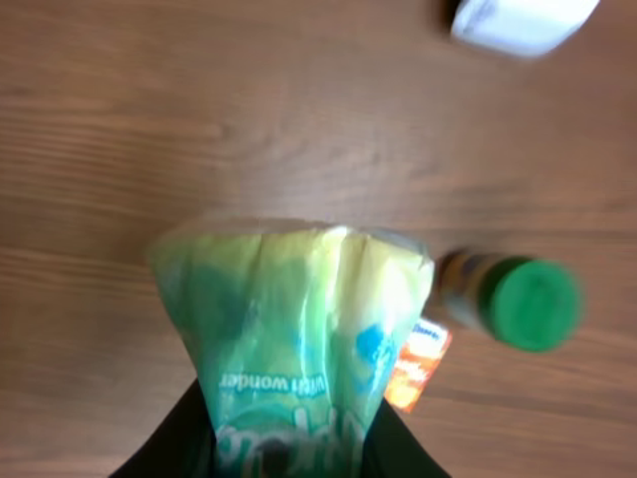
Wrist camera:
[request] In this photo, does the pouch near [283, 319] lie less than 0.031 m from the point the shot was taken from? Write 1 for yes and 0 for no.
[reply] 0
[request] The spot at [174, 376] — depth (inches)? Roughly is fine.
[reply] About 14 in.
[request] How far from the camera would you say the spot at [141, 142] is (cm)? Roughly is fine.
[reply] About 33 cm.
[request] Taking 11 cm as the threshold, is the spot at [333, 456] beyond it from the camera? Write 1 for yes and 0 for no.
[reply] 0
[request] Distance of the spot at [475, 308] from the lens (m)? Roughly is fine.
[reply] About 0.33 m.
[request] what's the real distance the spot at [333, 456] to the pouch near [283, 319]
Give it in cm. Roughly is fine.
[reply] About 2 cm.
